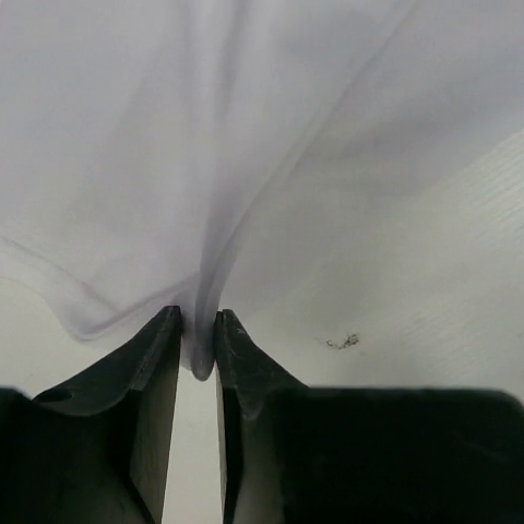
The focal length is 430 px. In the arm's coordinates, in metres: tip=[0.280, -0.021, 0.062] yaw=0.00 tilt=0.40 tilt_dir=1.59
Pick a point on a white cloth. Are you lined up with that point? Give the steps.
White cloth: pixel (140, 164)
Going straight down, the gripper lands at: (200, 253)
Gap right in the image ≈ -0.024 m
Gap up in the image ≈ 0.041 m
Image right, in the arm's axes = (cos(yaw), sin(yaw)) = (cos(0.00), sin(0.00)) = (1.000, 0.000)
Image up, in the arm's axes = (-sin(yaw), cos(yaw)) = (0.000, 1.000)
Move = gap right × image right + gap up × image up = -0.024 × (1.000, 0.000) + 0.041 × (0.000, 1.000) = (-0.024, 0.041) m
New position = tip + move = (0.280, -0.021) + (-0.024, 0.041) = (0.256, 0.020) m
Distance to move = √((-0.024)² + 0.041²) = 0.048 m
Lined up (within 0.02 m)? 0.048 ≥ 0.02, so no
